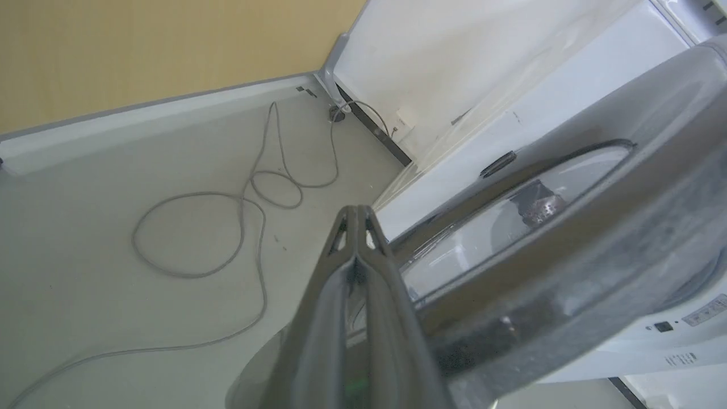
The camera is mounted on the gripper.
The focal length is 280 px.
The distance between the lens and the spot at pixel (381, 168) is 107.4 cm.
The distance between the lens and the spot at pixel (362, 67) is 105.8 cm.
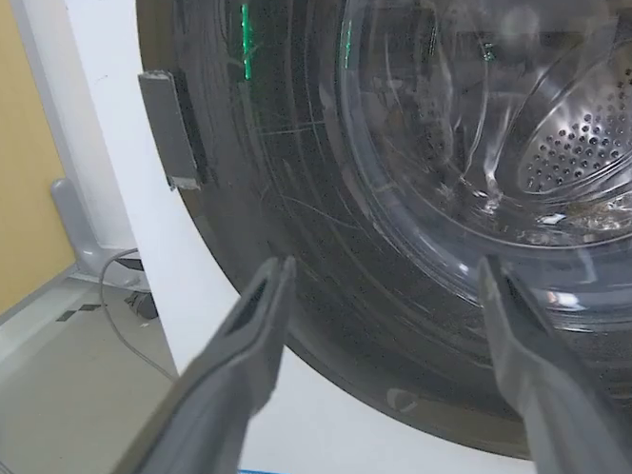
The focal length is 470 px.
The distance between the lens and the spot at pixel (105, 318) is 98.0 cm.
The distance between the lens and the spot at pixel (259, 191) is 27.7 cm.
